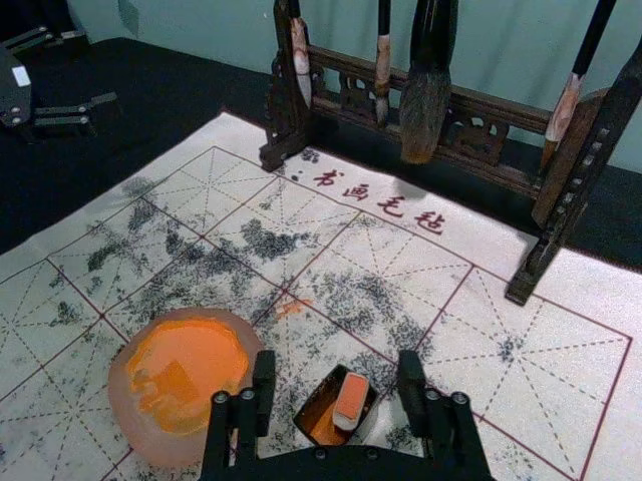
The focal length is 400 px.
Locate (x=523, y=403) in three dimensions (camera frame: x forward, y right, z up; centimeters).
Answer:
(21.9, 11.5, -9.1)

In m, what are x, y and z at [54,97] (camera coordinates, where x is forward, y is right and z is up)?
(0.563, -0.380, 0.206)

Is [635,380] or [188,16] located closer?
[635,380]

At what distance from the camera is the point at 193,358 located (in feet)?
0.80

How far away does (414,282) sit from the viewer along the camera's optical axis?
28.2 cm

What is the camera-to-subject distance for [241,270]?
0.31 metres

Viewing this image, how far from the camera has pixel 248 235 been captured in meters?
0.34

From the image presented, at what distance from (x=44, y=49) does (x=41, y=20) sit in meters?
0.58

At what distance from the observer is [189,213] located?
1.191 ft

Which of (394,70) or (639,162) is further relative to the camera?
(639,162)

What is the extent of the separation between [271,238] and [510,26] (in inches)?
10.48

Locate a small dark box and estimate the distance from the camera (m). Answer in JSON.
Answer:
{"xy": [319, 406], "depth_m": 0.204}

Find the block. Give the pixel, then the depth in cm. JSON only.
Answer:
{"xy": [351, 396], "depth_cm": 18.6}

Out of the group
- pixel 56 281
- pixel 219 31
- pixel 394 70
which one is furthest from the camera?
pixel 219 31

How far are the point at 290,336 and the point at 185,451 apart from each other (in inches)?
3.57

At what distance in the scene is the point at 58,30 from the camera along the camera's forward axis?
30.17 inches

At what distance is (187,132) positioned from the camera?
45.9 cm

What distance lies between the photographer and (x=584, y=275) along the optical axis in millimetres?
269

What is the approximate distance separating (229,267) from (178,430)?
128mm
